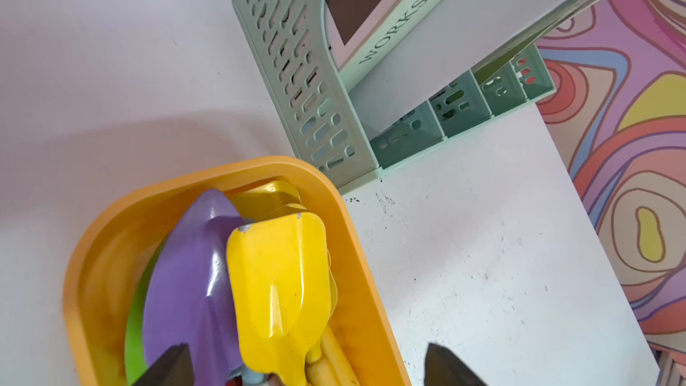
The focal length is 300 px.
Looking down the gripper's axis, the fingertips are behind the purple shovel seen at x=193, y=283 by 69 millimeters.
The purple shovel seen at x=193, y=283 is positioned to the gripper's left.
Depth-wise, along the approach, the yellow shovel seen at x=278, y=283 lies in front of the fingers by 80 millimeters.
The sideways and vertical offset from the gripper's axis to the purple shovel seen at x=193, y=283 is 63 millimeters left and 32 millimeters down.
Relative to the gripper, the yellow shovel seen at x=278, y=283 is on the left.
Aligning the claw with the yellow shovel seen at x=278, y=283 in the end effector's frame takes 16 millimeters left and 42 millimeters down.
